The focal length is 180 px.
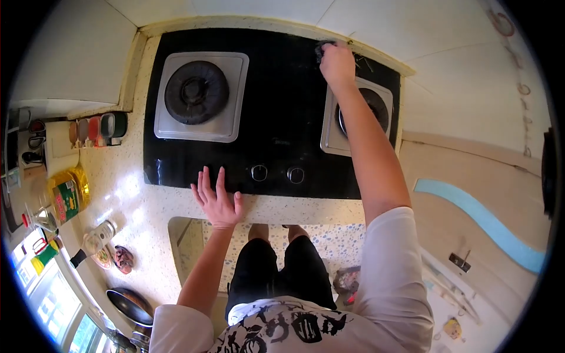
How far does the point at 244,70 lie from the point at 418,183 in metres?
1.377

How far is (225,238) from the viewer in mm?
426

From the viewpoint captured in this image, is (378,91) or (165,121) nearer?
(165,121)

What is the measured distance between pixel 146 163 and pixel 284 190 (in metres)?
1.876

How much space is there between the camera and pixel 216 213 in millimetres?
427

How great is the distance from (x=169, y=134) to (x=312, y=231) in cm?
133.9

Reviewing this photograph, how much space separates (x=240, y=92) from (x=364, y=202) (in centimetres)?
36.6

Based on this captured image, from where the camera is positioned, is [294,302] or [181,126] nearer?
[181,126]

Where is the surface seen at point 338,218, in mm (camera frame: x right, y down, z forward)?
(190, 143, 536)

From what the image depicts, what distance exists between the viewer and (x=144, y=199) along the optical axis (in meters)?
0.438

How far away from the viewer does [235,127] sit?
42.7 centimetres

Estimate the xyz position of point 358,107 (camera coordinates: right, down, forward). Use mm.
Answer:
(150, -121, 301)

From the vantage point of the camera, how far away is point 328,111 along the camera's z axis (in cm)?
44.6

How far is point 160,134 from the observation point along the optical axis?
39.3 cm

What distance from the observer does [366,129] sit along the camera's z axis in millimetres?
285

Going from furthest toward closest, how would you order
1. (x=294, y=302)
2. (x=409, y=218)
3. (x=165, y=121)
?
1. (x=294, y=302)
2. (x=165, y=121)
3. (x=409, y=218)

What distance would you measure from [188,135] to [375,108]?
0.502 m

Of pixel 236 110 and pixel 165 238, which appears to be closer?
pixel 236 110

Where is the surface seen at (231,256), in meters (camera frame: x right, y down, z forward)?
(-0.391, 0.708, 1.392)

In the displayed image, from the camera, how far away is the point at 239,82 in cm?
40.1

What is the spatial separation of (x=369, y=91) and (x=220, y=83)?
0.392 m

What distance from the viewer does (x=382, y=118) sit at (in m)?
0.436

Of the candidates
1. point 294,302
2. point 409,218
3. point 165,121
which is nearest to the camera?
point 409,218
